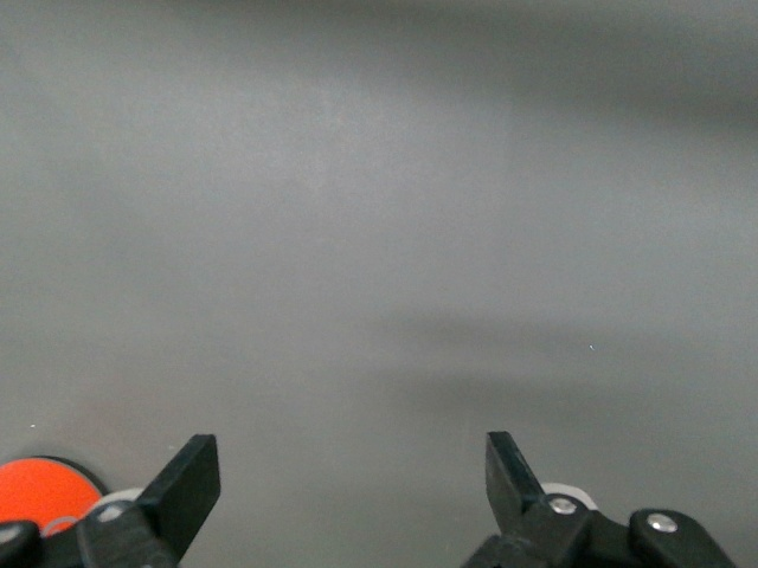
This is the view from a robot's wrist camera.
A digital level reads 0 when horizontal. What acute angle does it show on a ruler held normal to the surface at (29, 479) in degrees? 84 degrees
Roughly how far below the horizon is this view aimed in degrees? 80 degrees
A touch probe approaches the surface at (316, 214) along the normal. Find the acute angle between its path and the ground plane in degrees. 90 degrees
